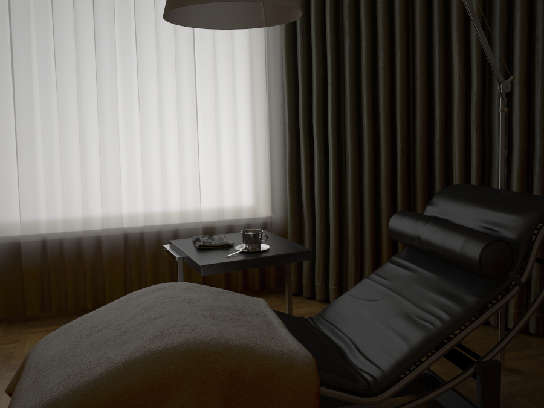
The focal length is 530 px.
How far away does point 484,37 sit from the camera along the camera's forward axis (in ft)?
6.84

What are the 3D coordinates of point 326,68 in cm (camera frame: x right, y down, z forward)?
(32, -78, 305)

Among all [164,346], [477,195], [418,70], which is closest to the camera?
[164,346]

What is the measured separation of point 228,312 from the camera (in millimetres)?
1683

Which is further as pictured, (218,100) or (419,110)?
(218,100)

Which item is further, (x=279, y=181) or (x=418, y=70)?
(x=279, y=181)

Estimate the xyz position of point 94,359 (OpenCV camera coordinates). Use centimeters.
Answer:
(-47, 41, 144)

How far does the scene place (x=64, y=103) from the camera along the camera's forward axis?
290cm

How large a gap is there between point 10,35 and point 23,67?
18 cm

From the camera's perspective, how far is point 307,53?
10.0 feet

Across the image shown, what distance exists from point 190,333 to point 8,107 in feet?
6.72

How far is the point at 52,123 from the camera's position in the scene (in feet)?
9.54

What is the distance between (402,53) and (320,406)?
1829mm

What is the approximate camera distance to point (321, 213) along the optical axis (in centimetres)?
312

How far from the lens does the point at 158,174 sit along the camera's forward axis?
10.2ft

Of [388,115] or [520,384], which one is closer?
[520,384]

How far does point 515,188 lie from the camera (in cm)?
260

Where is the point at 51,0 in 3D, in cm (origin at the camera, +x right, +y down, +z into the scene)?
(-120, -110, 281)

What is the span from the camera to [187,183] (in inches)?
124

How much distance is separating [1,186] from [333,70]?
193 cm

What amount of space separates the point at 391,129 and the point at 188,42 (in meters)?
1.26

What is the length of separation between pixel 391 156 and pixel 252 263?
1.15 m

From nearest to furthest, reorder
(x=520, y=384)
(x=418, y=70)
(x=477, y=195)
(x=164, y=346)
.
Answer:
(x=164, y=346)
(x=477, y=195)
(x=520, y=384)
(x=418, y=70)
